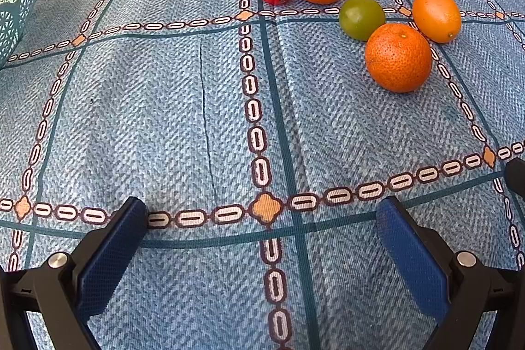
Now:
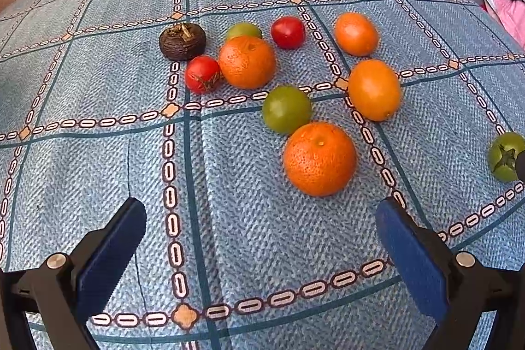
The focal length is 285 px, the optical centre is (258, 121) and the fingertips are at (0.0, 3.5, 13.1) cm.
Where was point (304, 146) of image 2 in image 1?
[388, 36]
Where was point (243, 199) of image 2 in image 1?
[325, 91]
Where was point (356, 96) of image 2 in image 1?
[421, 18]
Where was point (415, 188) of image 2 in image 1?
[479, 104]
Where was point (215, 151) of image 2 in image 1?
[294, 49]
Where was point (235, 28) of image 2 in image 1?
out of view
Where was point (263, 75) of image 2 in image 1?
out of view
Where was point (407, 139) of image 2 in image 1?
[467, 63]
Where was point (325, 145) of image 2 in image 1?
[408, 38]
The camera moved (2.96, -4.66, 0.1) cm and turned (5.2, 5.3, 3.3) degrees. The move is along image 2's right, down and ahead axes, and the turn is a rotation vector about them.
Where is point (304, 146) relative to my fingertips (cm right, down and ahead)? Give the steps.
Same point in image 1: (388, 36)
Lens distortion: too large to triangulate
Depth ≈ 13.7 cm
Right of the camera = (x - centre x) * depth / focal length = (304 - 258) * 13.7 / 285 = 2.2 cm
Down from the camera = (y - centre y) * depth / focal length = (146 - 121) * 13.7 / 285 = 1.2 cm
From the fingertips = (right, down, depth) - fingertips = (2.2, 1.2, 13.7) - (0.0, 3.5, 13.1) = (2.2, -2.3, 0.6) cm
Between the fingers? no
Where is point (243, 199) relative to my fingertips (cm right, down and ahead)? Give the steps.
Same point in image 1: (325, 91)
Lens distortion: small
With the camera's turn undone = (325, 91) rotated by (-5.2, -5.3, -3.3) degrees = (296, 114)
Parallax in y = 114 - 199 = -85 px
Pixels from centre = 114 - 121 = -7 px
Depth = (focal length * move down - pixels from centre * move ahead) / parallax = (285 * (-4.66) - (-7) * 0.1) / (-85) = (-1328.1 - (-0.7)) / (-85) = -1327.4 / (-85) = 15.6 cm
Right of the camera ≈ -0.9 cm
Down from the camera ≈ 4.4 cm
From the fingertips = (right, down, depth) - fingertips = (-0.9, 4.4, 15.6) - (0.0, 3.5, 13.1) = (-0.9, 0.9, 2.5) cm
Between the fingers? no
